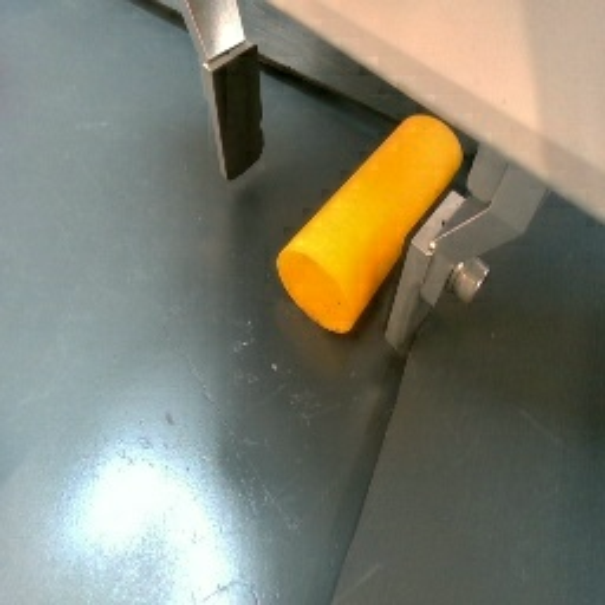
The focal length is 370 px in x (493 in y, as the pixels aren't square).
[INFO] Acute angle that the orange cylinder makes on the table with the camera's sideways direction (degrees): 49
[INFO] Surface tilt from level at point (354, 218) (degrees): 2
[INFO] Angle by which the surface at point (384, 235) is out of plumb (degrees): 59
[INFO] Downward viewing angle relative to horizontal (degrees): 51
